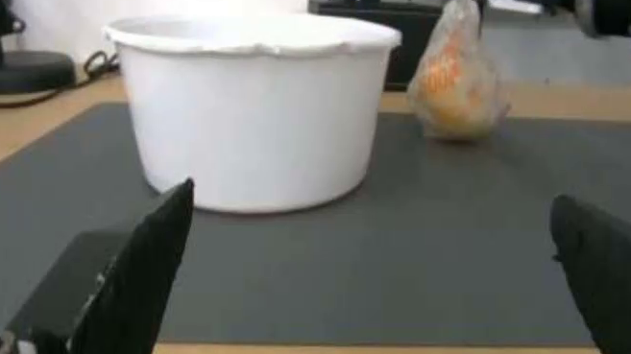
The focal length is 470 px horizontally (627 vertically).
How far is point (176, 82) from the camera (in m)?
0.30
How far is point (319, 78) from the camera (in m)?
0.31
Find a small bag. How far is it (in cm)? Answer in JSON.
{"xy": [455, 80], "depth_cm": 46.2}
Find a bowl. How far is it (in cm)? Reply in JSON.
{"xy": [254, 112], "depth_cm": 30.5}
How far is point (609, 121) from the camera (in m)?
0.61
